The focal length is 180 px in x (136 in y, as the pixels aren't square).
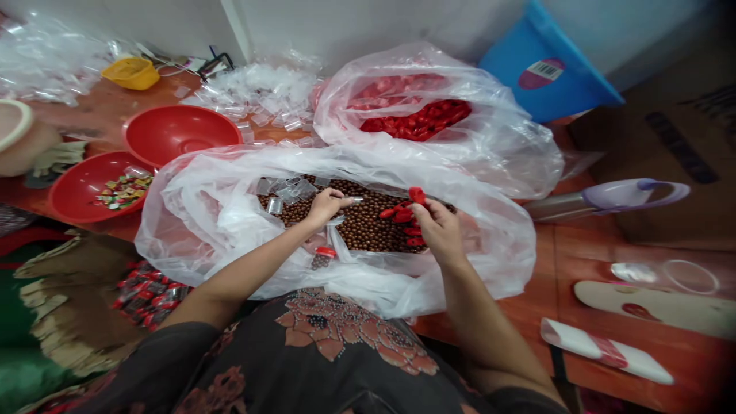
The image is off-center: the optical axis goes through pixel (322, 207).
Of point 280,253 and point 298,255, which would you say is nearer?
point 280,253

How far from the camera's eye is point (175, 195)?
15.10 inches

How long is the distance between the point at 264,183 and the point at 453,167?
43.4 centimetres

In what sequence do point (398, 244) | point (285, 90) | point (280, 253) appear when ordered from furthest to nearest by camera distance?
point (285, 90) → point (398, 244) → point (280, 253)

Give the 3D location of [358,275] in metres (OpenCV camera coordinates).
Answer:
(0.067, 0.166, 0.333)

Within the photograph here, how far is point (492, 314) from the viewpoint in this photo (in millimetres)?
250

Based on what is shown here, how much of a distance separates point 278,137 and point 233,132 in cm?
13.0

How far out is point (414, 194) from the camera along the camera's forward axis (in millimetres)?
294

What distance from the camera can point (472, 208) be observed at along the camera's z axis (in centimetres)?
30.5

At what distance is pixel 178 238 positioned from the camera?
36.8cm

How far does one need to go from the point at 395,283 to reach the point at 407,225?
0.15 metres

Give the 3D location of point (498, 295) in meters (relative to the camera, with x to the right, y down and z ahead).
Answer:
(0.300, 0.198, 0.307)

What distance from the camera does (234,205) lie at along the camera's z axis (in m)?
0.35

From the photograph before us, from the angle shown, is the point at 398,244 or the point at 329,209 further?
the point at 398,244

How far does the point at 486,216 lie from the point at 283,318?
36.5 centimetres

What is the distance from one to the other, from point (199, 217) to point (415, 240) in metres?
0.45

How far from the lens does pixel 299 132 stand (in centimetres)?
56.2

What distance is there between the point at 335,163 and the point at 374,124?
22.1 centimetres

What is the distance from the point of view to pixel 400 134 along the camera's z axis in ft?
1.62

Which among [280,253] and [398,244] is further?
[398,244]

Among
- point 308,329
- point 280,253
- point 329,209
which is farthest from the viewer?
point 329,209

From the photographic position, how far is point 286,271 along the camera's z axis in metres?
0.36

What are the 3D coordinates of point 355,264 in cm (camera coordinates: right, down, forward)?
(6.8, 15.1, 36.2)
